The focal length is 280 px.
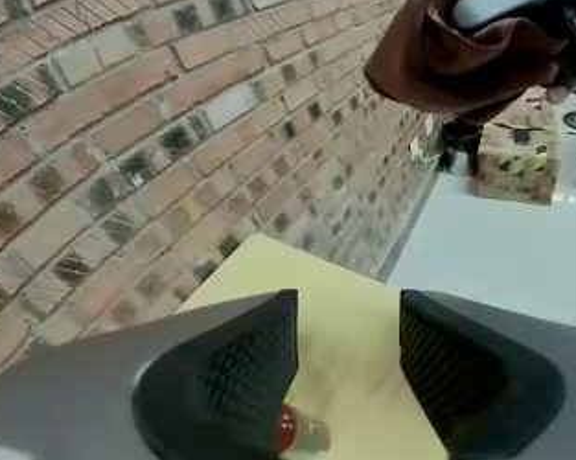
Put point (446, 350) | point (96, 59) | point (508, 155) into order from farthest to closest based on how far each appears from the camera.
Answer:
point (508, 155)
point (96, 59)
point (446, 350)

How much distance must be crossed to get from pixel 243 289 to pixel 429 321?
477 millimetres

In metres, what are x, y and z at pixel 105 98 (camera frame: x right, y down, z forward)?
(-0.281, -0.178, 0.360)

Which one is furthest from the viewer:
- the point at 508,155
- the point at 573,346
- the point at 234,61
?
the point at 508,155

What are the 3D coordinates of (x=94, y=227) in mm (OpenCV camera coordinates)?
(-303, 8, 414)

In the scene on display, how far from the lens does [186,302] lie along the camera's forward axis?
0.561m

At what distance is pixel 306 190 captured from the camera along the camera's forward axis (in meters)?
0.729

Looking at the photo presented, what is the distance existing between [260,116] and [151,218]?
293mm

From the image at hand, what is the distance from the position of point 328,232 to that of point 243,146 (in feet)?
1.333

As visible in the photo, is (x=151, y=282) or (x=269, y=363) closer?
(x=269, y=363)

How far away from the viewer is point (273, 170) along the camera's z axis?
63.1 centimetres

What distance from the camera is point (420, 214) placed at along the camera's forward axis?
1395 millimetres

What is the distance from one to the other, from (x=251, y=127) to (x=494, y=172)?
122.3 centimetres

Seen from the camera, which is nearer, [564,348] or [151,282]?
[564,348]

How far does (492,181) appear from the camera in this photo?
1155mm

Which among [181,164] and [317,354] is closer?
[317,354]

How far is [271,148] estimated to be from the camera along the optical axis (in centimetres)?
60.6

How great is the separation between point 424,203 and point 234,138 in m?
1.222

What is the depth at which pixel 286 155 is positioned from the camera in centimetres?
64.3

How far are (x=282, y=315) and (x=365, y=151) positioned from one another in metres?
0.878

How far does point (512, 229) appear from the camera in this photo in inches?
43.26

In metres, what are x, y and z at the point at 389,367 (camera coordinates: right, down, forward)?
(0.121, 0.181, 0.338)

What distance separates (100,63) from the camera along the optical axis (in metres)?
0.334
